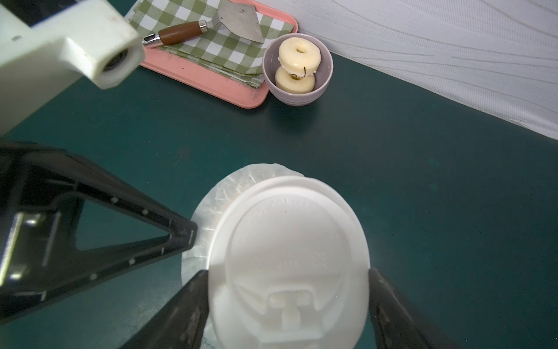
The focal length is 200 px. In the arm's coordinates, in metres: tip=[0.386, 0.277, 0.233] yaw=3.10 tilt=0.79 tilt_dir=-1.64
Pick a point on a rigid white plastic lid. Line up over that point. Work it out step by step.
Rigid white plastic lid: pixel (286, 241)
Spot straight below the gripper: (282, 283)
Error right in the image ≈ 0.002 m
Error up in the image ≈ 0.018 m
Image right, in the arm's axes = (cos(yaw), sin(yaw)) = (cos(3.10), sin(3.10)) = (-0.999, 0.042)
Image up, in the arm's axes = (-sin(yaw), cos(yaw)) = (-0.042, -0.999)
Move = error right × image right + error up × image up = 0.002 × (-0.999, 0.042) + 0.018 × (-0.042, -0.999) = (-0.003, -0.018) m
Target = tip + move = (0.386, 0.277) + (-0.003, -0.018) = (0.383, 0.259) m
Distance to move = √((-0.003)² + (-0.018)²) = 0.018 m
Lined up before moving (within 0.02 m)? 0.018 < 0.02, so yes
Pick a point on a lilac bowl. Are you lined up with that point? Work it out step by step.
Lilac bowl: pixel (302, 98)
Spot straight below the gripper: (282, 283)
Error right in the image ≈ 0.038 m
Error up in the image ≈ 0.229 m
Image right, in the arm's axes = (cos(yaw), sin(yaw)) = (cos(3.10), sin(3.10)) = (-0.999, 0.042)
Image up, in the arm's axes = (-sin(yaw), cos(yaw)) = (-0.042, -0.999)
Move = error right × image right + error up × image up = 0.038 × (-0.999, 0.042) + 0.229 × (-0.042, -0.999) = (-0.048, -0.227) m
Target = tip + move = (0.386, 0.277) + (-0.048, -0.227) = (0.338, 0.050) m
Distance to move = √((-0.048)² + (-0.227)²) = 0.232 m
Lined up (within 0.02 m)? 0.232 ≥ 0.02, so no
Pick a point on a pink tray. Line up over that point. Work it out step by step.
Pink tray: pixel (211, 87)
Spot straight below the gripper: (282, 283)
Error right in the image ≈ -0.132 m
Error up in the image ≈ 0.284 m
Image right, in the arm's axes = (cos(yaw), sin(yaw)) = (cos(3.10), sin(3.10)) = (-0.999, 0.042)
Image up, in the arm's axes = (-sin(yaw), cos(yaw)) = (-0.042, -0.999)
Move = error right × image right + error up × image up = -0.132 × (-0.999, 0.042) + 0.284 × (-0.042, -0.999) = (0.120, -0.289) m
Target = tip + move = (0.386, 0.277) + (0.120, -0.289) = (0.506, -0.012) m
Distance to move = √(0.120² + (-0.289)²) = 0.313 m
Lined up before moving (within 0.02 m)? 0.313 ≥ 0.02, so no
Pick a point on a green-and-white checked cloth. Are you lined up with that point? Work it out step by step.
Green-and-white checked cloth: pixel (217, 48)
Spot straight below the gripper: (282, 283)
Error right in the image ≈ -0.128 m
Error up in the image ≈ 0.372 m
Image right, in the arm's axes = (cos(yaw), sin(yaw)) = (cos(3.10), sin(3.10)) = (-0.999, 0.042)
Image up, in the arm's axes = (-sin(yaw), cos(yaw)) = (-0.042, -0.999)
Move = error right × image right + error up × image up = -0.128 × (-0.999, 0.042) + 0.372 × (-0.042, -0.999) = (0.112, -0.377) m
Target = tip + move = (0.386, 0.277) + (0.112, -0.377) = (0.498, -0.100) m
Distance to move = √(0.112² + (-0.377)²) = 0.393 m
Lined up (within 0.02 m)? 0.393 ≥ 0.02, so no
